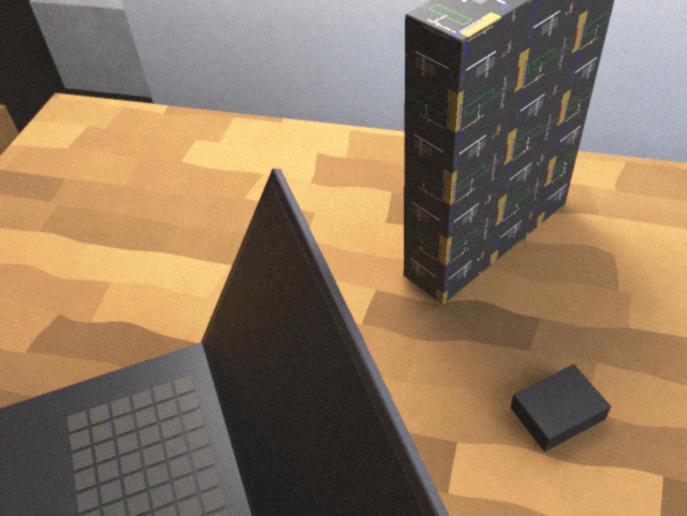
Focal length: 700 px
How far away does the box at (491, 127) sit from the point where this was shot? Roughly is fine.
The photo places the box at (491, 127) at a depth of 22 inches.
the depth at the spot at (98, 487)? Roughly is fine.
The distance between the camera and the spot at (98, 487) comes out to 23 inches.
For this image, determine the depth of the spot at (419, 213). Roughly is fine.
From the lens, the spot at (419, 213) is about 25 inches away.
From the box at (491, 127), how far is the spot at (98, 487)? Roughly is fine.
Taking depth into account, the box at (491, 127) and the spot at (98, 487) are 17 inches apart.
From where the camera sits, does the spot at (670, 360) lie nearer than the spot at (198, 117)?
yes
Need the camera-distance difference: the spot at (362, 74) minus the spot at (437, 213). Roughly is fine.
The additional distance from the camera to the spot at (362, 74), beyond the spot at (437, 213), is 20 inches.
